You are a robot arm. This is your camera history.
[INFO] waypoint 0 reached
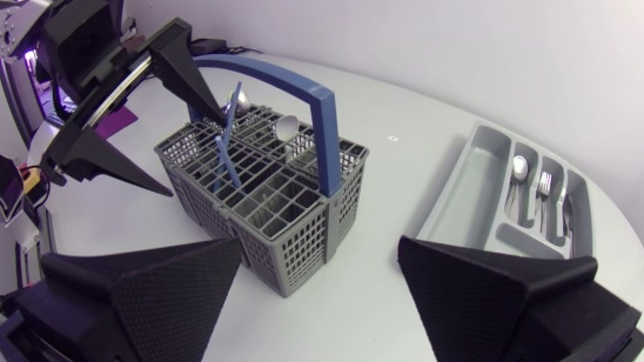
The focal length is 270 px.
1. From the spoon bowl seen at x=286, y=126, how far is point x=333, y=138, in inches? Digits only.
4.1
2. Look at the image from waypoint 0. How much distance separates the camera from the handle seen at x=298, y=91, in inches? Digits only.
7.0
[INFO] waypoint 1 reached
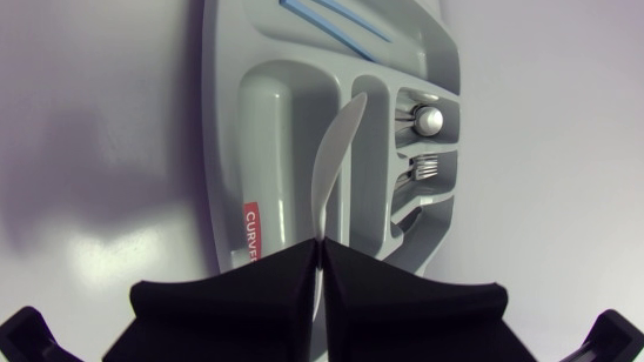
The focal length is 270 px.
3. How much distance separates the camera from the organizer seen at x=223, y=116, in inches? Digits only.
3.5
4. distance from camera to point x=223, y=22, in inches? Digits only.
3.2
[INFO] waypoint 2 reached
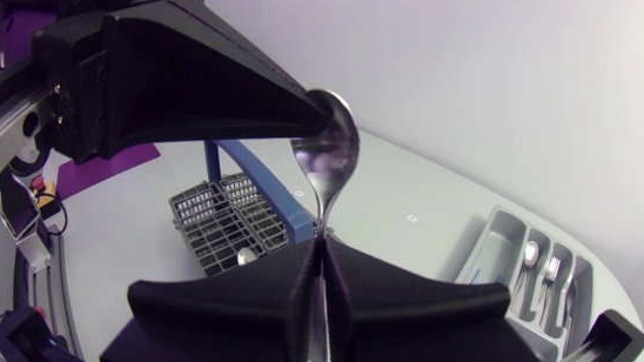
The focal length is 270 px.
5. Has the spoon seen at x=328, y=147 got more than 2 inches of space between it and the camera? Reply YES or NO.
YES.
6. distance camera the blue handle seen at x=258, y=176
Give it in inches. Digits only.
8.3
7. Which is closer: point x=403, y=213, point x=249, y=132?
point x=249, y=132
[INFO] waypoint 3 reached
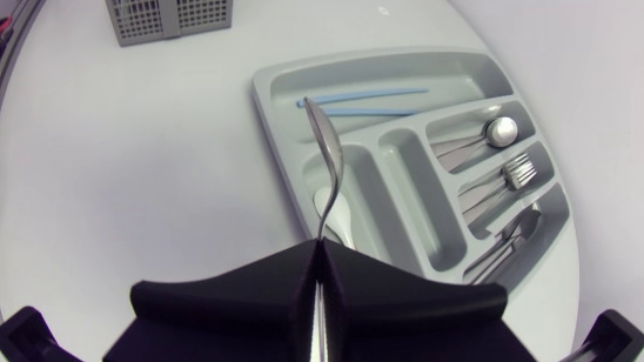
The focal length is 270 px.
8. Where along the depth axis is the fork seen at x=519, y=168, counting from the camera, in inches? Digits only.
11.6
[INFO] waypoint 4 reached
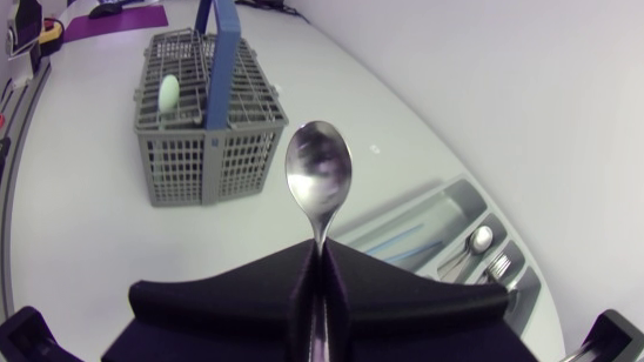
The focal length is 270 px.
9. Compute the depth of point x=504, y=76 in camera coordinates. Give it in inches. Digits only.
19.0
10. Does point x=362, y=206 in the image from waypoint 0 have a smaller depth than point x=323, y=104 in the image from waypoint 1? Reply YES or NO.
NO.
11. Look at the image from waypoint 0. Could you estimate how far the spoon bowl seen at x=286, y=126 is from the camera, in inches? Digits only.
11.2
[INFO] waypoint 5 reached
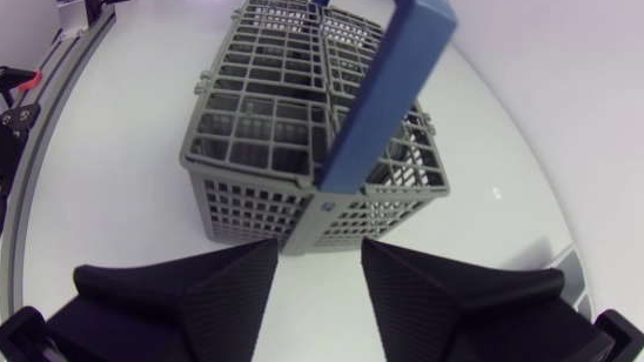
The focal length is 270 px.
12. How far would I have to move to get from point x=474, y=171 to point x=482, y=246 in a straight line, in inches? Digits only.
5.0
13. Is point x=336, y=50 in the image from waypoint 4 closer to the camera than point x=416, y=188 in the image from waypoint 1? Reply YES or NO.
NO.
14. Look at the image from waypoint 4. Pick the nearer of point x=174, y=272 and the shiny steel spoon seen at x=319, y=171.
shiny steel spoon seen at x=319, y=171
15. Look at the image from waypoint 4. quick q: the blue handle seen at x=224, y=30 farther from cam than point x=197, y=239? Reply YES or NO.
NO.
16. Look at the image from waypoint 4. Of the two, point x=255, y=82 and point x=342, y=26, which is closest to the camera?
point x=255, y=82
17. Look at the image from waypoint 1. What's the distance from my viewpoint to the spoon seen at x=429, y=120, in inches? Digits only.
12.6
